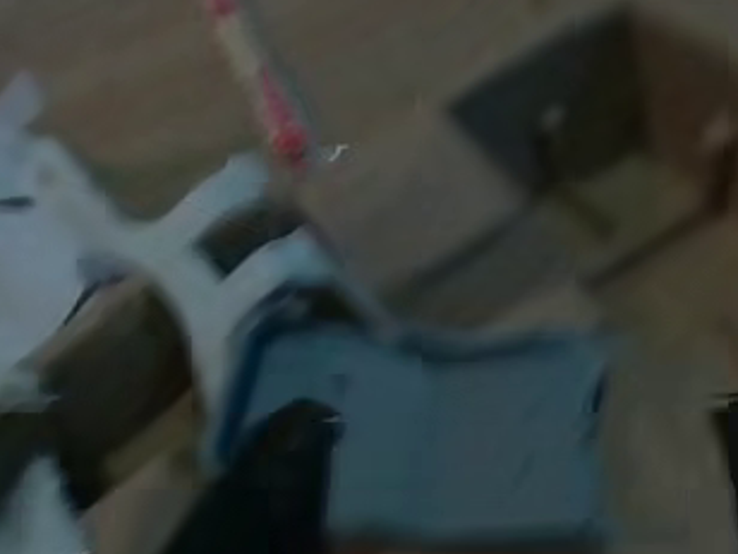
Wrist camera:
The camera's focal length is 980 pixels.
Is it the case that the spot at (315,75) is closer to the camera than the spot at (200,406)?
a: Yes
b: No
Answer:
b: No
So how far is the spot at (614,135) from the spot at (200,406)?
a: 0.066 m
b: 0.034 m
c: 0.128 m
d: 0.017 m
Answer:
c: 0.128 m
Estimate the distance that separates the spot at (552,538) and the spot at (391,75).
a: 0.089 m
b: 0.173 m
Answer:
b: 0.173 m
I want to know how far the spot at (583,111) is from the camera.
a: 0.392 m
b: 0.248 m
Answer:
b: 0.248 m
